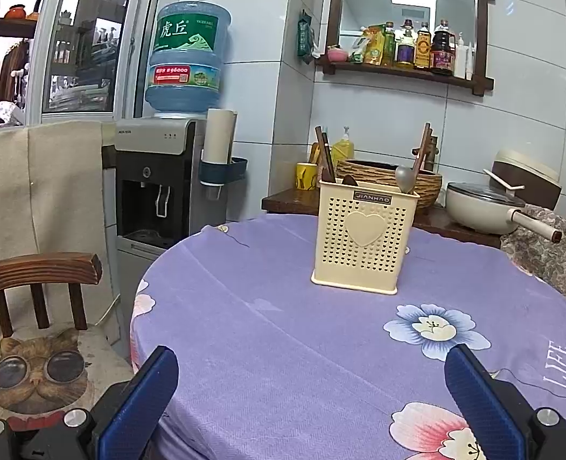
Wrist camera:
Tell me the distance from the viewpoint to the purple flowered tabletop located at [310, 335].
The camera is 0.362 m from the purple flowered tabletop located at [310, 335].
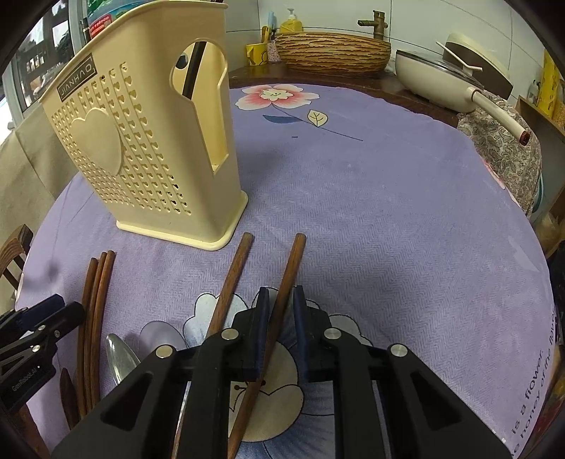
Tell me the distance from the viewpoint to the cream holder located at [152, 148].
The camera is 0.085 m from the cream holder located at [152, 148].
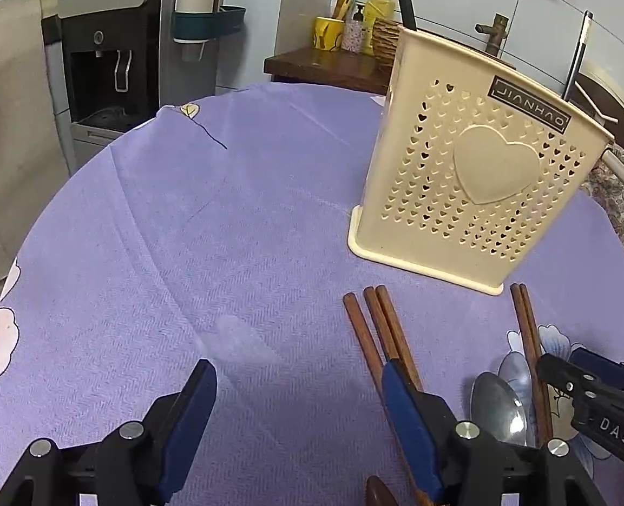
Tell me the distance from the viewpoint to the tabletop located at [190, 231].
The camera is 0.225 m from the tabletop located at [190, 231].
